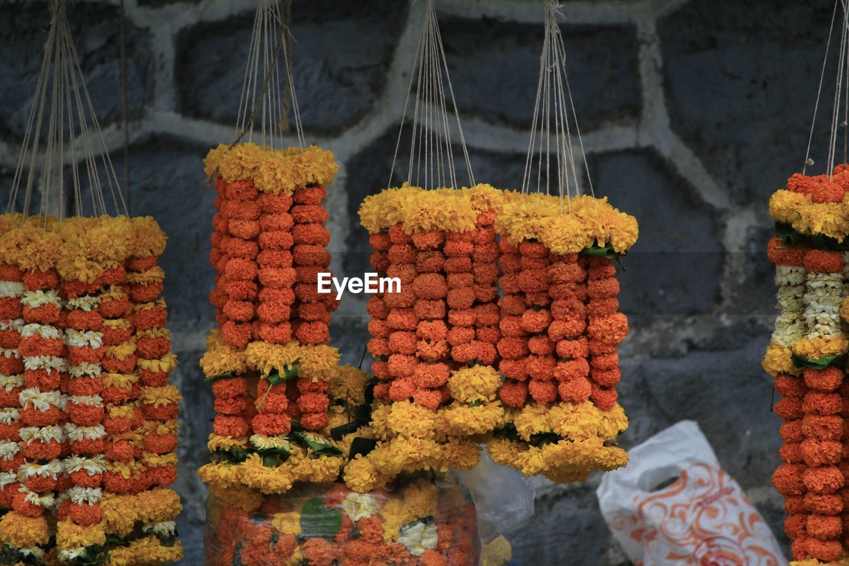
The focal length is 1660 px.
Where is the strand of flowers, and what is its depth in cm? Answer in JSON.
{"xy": [154, 381], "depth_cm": 269.1}
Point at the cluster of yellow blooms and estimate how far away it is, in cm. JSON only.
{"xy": [272, 166], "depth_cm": 257.1}
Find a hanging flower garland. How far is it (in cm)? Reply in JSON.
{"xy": [560, 335], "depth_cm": 248.7}
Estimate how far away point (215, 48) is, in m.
3.083
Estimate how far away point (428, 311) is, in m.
2.572
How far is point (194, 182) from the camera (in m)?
3.113
